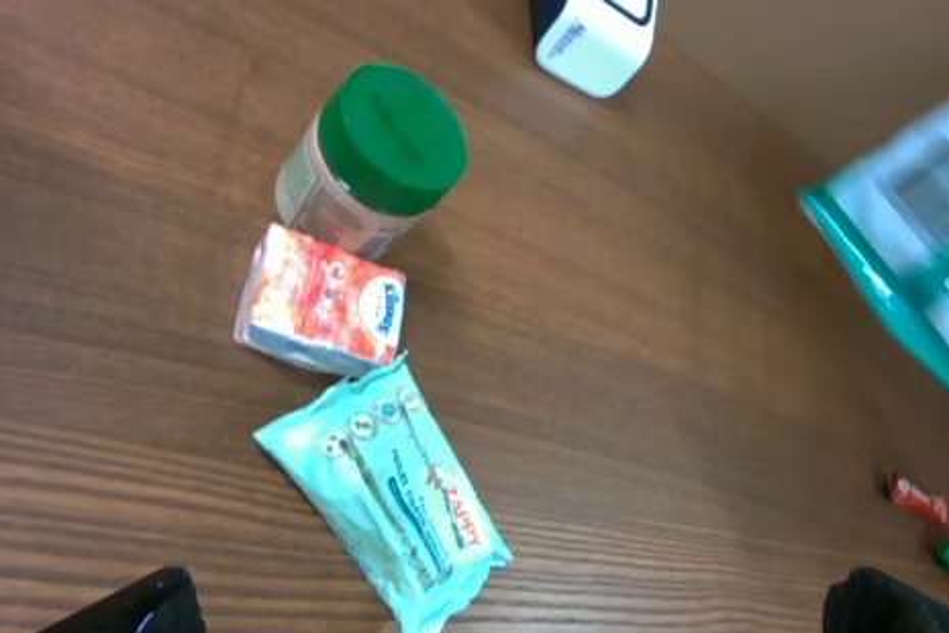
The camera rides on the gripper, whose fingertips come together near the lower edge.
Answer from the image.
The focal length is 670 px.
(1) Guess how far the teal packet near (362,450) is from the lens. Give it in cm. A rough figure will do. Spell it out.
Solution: Thirty centimetres.
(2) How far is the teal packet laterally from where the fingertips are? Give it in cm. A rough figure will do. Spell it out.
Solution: Left: seven centimetres.
